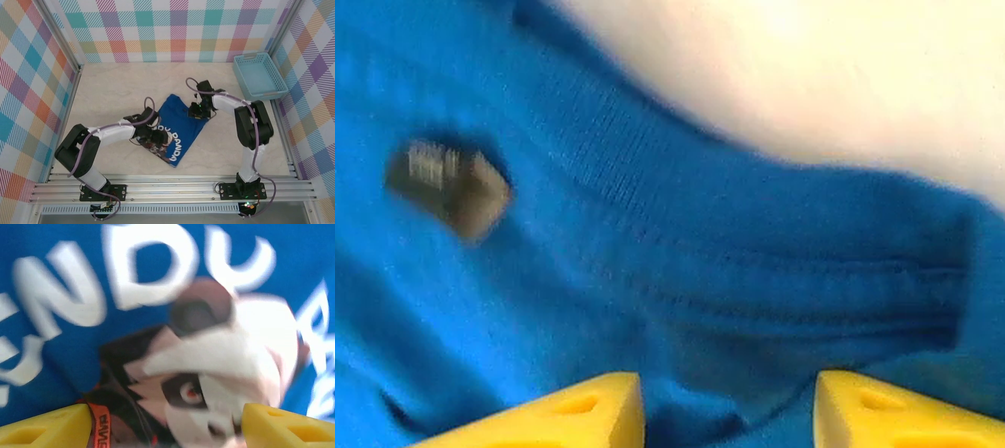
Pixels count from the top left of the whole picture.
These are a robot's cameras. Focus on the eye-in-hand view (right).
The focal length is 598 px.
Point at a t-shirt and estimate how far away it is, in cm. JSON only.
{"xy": [694, 253], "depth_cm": 9.3}
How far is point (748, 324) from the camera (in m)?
0.091
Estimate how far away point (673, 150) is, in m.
0.093
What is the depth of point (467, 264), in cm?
10.9
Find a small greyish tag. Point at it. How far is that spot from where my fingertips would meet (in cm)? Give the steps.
Where the fingertips would meet: pixel (726, 403), depth ≈ 9.3 cm
Small greyish tag: pixel (448, 189), depth ≈ 10.5 cm
Ahead = object depth - fingertip depth = 10.5 - 9.3 = 1.2 cm
Right of the fingertips ≈ -4.9 cm
Down from the fingertips ≈ -3.3 cm
Total distance = √(ahead² + right² + down²) = √(1.2² + (-4.9)² + (-3.3)²) = 6.0 cm
